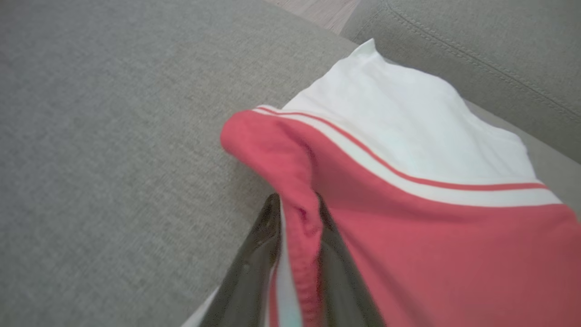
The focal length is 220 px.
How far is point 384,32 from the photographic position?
280 millimetres

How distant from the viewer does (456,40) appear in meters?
0.25

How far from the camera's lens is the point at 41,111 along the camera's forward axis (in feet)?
0.36

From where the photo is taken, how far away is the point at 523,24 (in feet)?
0.76

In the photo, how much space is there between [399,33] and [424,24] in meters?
0.03

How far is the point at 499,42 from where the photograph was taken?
0.767 ft

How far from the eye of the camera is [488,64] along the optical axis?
241 mm

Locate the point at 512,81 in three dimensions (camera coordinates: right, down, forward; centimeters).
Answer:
(24.8, -11.2, 23.8)

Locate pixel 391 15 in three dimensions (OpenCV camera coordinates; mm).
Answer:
(125, -208, 273)

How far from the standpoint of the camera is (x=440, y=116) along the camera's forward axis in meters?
0.18

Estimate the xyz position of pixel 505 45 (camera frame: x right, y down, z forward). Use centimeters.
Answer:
(23.7, -15.0, 23.3)

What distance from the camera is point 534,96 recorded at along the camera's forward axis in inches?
9.28

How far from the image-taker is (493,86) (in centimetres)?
24.8
